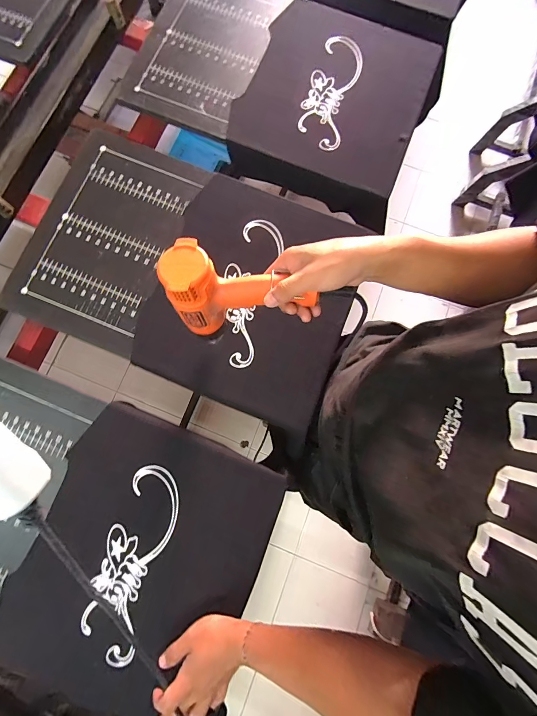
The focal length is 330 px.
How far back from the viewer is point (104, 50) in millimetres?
630

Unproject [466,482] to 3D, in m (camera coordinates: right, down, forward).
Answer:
(0.141, 0.089, 0.268)

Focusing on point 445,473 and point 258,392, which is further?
point 258,392

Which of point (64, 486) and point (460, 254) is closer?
point (460, 254)

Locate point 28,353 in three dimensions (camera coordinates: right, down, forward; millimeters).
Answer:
(-461, -8, 582)

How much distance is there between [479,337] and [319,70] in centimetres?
72.8

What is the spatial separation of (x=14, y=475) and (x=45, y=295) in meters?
0.48

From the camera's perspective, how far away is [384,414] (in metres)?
0.37

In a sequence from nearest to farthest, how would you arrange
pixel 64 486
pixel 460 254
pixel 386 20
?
pixel 460 254
pixel 64 486
pixel 386 20

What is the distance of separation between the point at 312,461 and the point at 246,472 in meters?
0.12

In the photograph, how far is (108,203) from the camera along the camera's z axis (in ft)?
1.92

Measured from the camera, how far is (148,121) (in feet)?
2.25

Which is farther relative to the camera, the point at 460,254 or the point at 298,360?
the point at 298,360

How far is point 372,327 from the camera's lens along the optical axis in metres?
0.59

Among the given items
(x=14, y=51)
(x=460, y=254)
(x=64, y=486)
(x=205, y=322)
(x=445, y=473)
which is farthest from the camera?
(x=14, y=51)

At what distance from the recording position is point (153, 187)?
1.988 feet

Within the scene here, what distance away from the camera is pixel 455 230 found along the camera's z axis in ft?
6.11

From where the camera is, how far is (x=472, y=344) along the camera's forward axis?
298 millimetres

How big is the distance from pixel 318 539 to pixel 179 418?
1.16 metres

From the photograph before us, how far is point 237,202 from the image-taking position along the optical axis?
0.62 m

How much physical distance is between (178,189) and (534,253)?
22.08 inches

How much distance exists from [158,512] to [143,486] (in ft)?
0.16

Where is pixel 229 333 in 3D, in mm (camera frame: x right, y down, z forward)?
(-75, -47, 588)
